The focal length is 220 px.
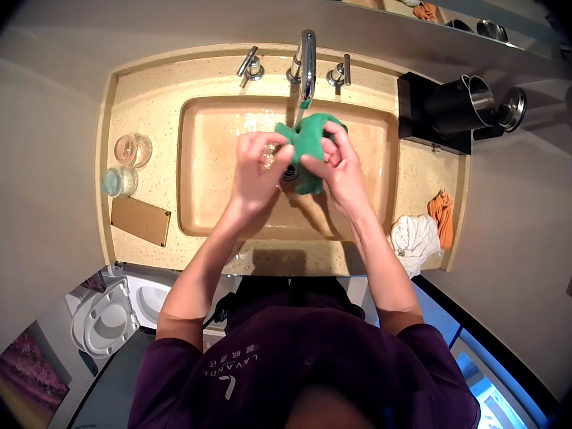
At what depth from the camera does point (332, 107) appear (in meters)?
0.581

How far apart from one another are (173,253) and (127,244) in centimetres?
15.8

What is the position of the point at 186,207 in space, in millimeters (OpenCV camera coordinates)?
(-277, -21, 571)

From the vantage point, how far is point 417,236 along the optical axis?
52.1 centimetres

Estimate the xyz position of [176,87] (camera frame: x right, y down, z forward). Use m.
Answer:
(-0.275, -0.321, 0.435)

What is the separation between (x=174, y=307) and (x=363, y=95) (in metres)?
0.620

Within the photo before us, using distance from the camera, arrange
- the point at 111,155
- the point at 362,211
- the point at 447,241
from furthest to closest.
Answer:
the point at 447,241 → the point at 111,155 → the point at 362,211

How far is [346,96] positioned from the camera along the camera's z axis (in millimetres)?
474

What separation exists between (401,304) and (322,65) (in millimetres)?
560

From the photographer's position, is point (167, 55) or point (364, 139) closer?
point (167, 55)

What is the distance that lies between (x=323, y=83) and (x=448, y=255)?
0.631 m

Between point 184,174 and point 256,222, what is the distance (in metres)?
0.243

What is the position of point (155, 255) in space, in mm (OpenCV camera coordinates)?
(-360, 112, 523)

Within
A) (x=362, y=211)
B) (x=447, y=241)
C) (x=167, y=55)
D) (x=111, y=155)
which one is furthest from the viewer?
(x=447, y=241)

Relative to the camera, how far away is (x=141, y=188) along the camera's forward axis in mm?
485

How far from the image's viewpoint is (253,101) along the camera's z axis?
21.73 inches

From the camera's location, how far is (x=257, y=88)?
1.502 ft

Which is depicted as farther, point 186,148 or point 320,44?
point 186,148

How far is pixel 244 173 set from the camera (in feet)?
1.003

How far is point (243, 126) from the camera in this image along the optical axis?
57.7 cm

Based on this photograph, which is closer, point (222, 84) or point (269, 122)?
point (222, 84)

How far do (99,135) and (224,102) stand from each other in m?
0.373

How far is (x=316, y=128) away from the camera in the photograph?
0.325 metres
